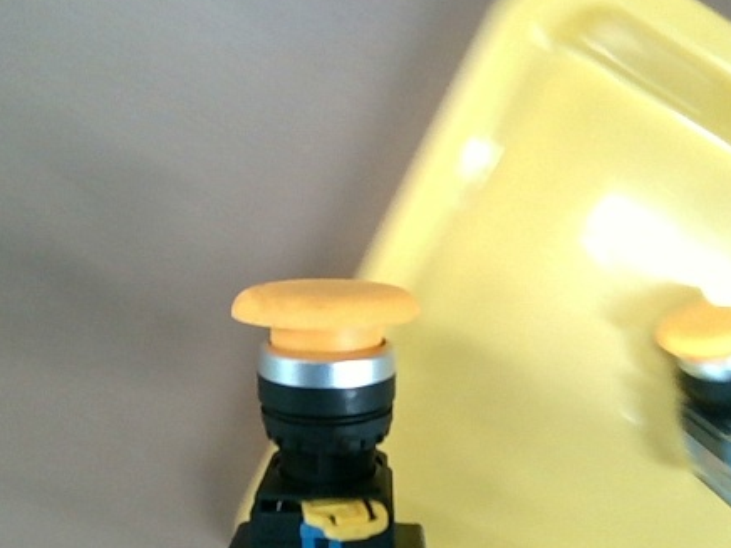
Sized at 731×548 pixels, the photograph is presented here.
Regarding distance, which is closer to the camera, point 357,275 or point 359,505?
point 359,505

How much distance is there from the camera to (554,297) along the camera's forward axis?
0.857 feet

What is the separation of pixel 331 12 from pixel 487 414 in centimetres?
16.7

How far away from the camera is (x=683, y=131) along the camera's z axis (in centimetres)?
25.0

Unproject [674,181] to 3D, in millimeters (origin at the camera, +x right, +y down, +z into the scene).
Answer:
(121, -36, 254)

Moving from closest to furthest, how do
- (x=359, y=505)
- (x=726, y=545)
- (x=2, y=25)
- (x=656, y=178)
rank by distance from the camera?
(x=359, y=505)
(x=2, y=25)
(x=656, y=178)
(x=726, y=545)

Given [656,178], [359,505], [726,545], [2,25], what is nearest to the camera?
[359,505]

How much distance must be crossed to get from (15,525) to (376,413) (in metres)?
0.217

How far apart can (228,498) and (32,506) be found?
81 millimetres

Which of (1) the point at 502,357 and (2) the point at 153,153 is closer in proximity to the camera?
(2) the point at 153,153

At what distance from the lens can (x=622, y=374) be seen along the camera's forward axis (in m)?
0.270

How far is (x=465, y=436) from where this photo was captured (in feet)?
0.890

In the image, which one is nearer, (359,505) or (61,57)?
(359,505)

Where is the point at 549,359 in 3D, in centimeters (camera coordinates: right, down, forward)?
(7.6, 3.6, 26.7)

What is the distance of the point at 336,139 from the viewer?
0.801 feet

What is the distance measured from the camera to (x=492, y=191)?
25.0cm

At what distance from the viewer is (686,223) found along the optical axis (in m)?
0.258

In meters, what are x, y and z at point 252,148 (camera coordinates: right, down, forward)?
(-0.041, -0.046, 0.243)

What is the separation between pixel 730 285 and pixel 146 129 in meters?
0.238

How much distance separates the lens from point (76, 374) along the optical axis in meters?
0.255

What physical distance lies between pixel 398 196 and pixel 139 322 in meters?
0.111

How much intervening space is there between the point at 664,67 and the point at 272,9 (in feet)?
0.455

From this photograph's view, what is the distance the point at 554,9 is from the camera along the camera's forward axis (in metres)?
0.213
